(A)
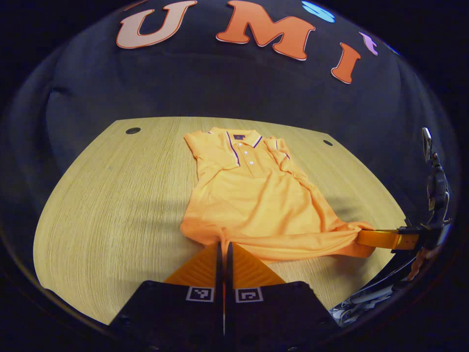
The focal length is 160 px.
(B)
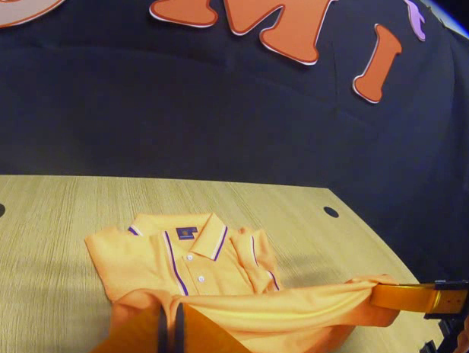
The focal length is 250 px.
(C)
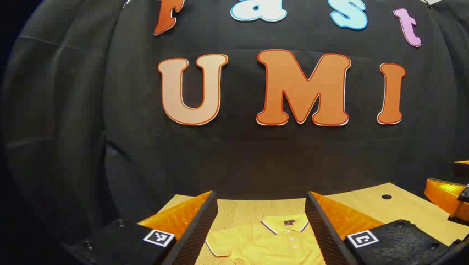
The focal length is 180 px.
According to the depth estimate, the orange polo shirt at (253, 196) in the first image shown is 310 mm from the camera.
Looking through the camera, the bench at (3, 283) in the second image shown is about 179 mm away.
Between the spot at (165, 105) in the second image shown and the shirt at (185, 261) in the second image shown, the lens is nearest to the shirt at (185, 261) in the second image shown.
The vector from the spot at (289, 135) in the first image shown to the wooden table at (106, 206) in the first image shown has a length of 678 mm.
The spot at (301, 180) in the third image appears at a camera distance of 686 mm.
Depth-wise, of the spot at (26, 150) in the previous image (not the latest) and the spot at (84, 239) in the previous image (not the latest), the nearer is the spot at (84, 239) in the previous image (not the latest).
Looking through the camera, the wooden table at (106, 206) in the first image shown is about 218 mm away.
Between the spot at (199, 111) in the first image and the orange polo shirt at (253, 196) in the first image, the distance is 493 mm.
